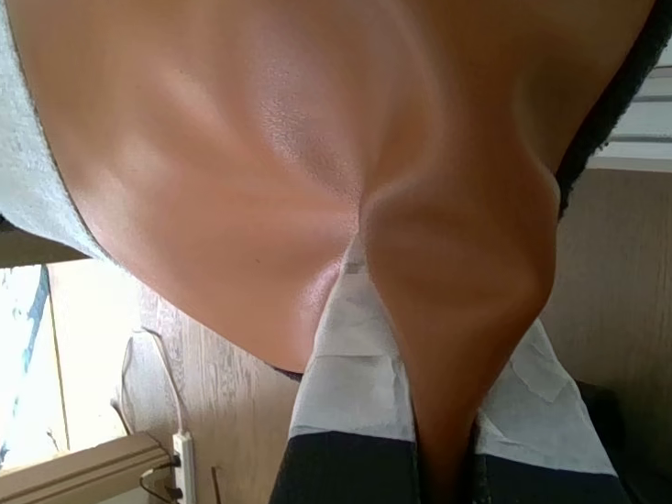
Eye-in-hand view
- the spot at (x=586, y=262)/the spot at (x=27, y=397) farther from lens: the spot at (x=27, y=397)
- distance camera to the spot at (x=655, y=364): 0.652 m
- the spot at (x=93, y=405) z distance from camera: 2.027 m
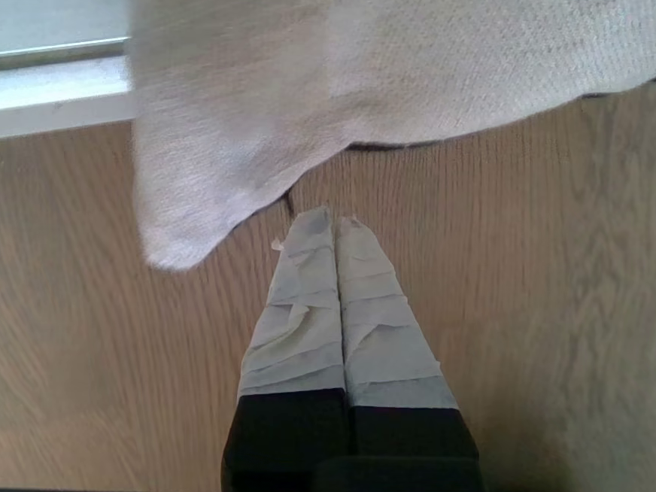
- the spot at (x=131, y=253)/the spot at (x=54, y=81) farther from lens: the spot at (x=131, y=253)
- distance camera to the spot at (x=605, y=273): 0.467 m
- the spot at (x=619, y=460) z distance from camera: 0.601 m
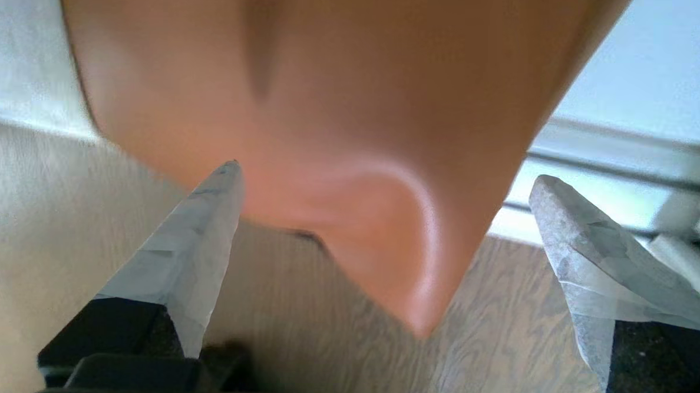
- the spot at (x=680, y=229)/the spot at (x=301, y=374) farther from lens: the spot at (x=301, y=374)
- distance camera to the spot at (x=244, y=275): 0.438 m
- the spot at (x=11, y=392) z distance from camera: 0.721 m
